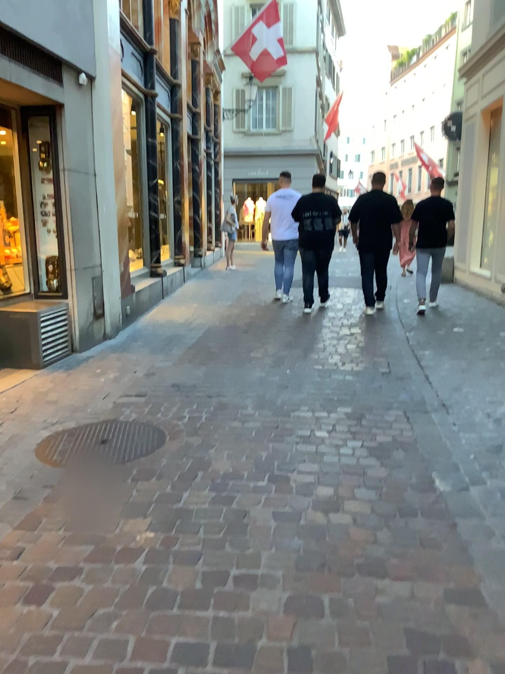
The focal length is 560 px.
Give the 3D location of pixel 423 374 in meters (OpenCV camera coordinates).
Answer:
(1.35, 0.35, 4.37)

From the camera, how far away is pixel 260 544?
2111 millimetres

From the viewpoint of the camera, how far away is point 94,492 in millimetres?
2572

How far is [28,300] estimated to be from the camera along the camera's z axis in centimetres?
497

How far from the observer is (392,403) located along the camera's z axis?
372 cm

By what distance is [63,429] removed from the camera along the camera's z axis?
338cm

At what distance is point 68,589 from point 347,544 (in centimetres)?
101

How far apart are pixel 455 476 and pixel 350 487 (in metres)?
0.54

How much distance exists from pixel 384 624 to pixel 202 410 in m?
2.07

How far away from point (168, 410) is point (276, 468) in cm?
112

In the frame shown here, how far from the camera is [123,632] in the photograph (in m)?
1.68

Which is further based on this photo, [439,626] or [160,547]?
[160,547]

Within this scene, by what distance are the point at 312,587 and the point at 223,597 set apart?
301 mm

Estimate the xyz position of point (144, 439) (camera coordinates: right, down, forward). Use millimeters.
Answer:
(-607, 626, 3180)

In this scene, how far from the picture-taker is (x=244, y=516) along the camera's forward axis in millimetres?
2320

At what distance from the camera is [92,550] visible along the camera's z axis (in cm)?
211

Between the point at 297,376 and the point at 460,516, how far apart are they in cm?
209

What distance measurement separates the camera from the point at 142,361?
4.85 metres

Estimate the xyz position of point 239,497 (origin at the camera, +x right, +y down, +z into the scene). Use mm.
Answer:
(-53, 744, 2477)
